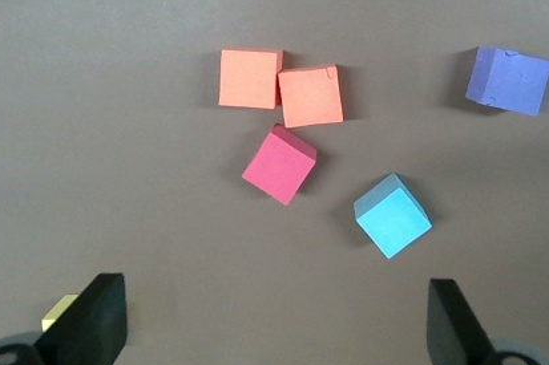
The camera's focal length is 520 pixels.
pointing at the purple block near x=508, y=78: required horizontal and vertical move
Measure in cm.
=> 21.6 cm to the right, 6.2 cm up.
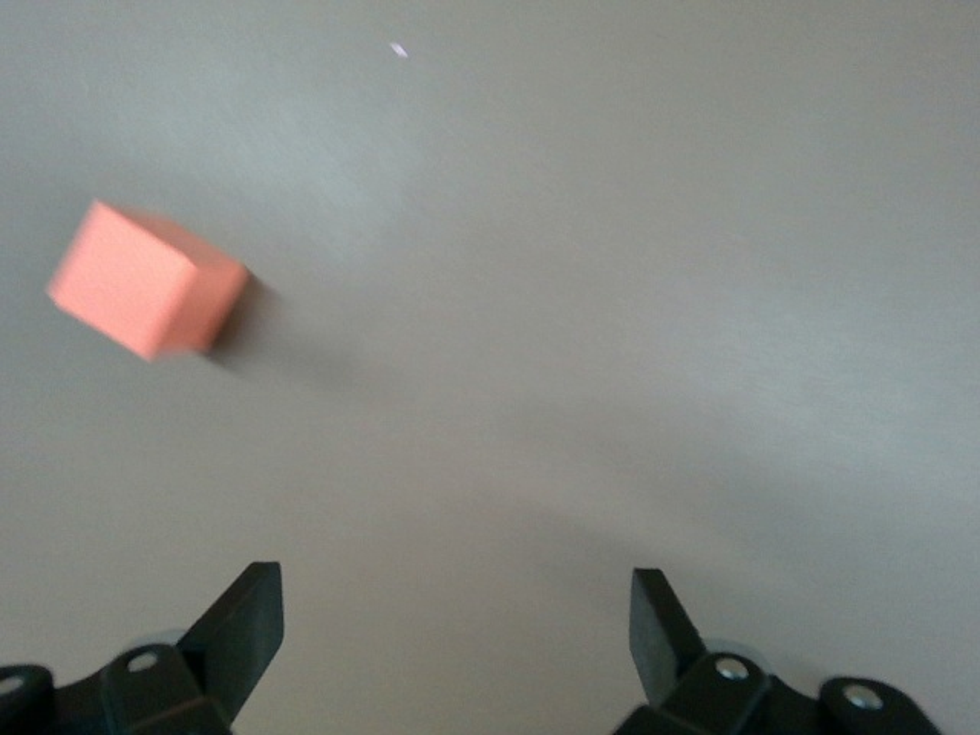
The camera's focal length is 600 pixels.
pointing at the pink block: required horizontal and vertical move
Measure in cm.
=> 17.9 cm to the left, 10.1 cm up.
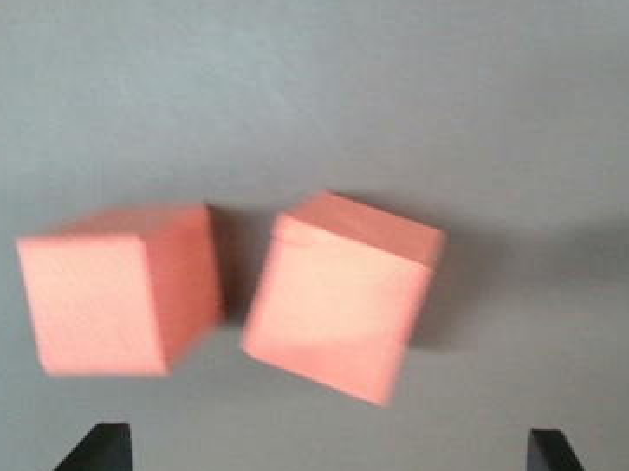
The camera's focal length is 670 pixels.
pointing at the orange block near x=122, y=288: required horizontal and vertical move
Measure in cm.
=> 9.3 cm to the left, 2.0 cm up.
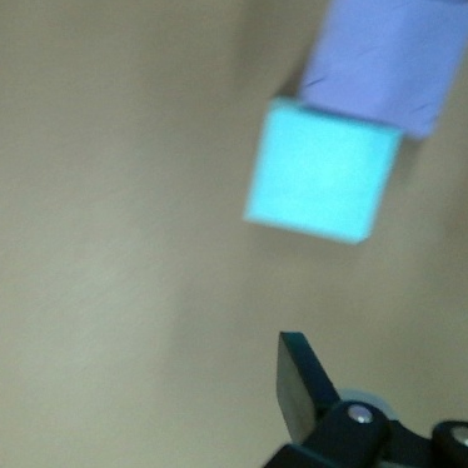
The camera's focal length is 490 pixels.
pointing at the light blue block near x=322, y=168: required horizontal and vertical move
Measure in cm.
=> 8.8 cm to the right, 5.8 cm up.
